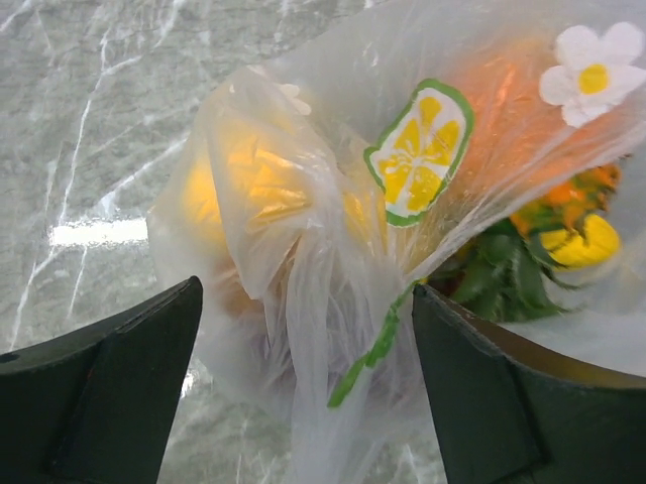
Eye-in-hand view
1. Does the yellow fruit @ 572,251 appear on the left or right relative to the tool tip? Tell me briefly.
Right, judging by the image.
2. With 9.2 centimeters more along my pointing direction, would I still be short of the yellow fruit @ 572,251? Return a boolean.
false
